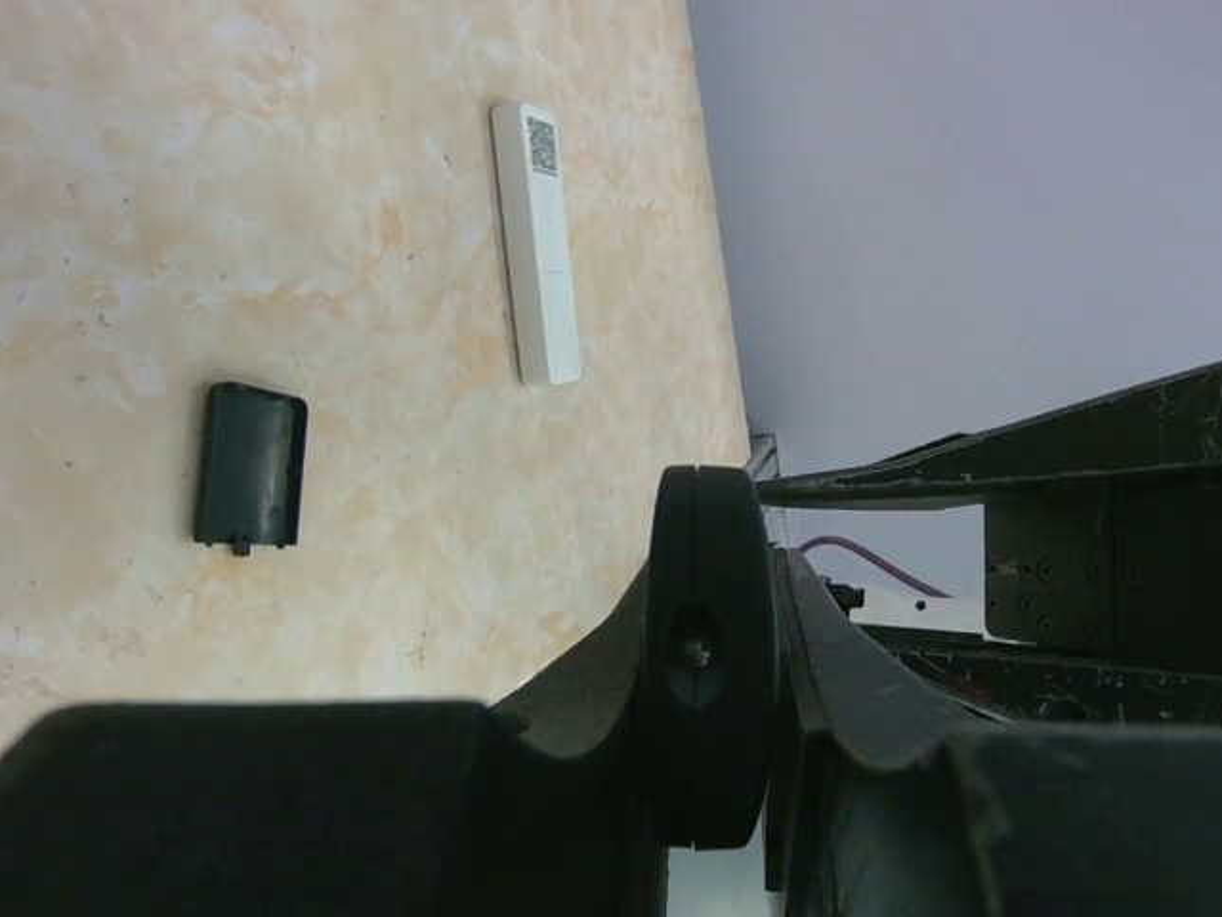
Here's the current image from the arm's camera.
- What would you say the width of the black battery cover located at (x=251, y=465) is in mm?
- ~37 millimetres.
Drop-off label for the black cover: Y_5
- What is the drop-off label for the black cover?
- Y_5
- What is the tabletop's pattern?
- mottled, marble-like
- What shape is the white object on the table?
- long, narrow bar
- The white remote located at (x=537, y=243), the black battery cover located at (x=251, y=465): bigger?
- The white remote.
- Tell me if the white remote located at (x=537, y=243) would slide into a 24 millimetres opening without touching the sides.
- No.
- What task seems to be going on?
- handling small objects on a table
